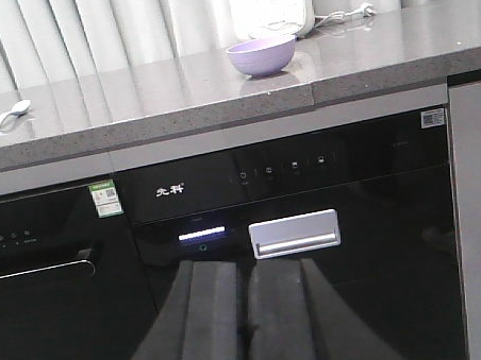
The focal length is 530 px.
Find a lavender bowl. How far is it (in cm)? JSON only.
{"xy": [263, 56], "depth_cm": 94.6}
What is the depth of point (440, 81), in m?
0.889
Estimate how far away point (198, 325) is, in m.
0.087
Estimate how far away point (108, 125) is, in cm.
89.7
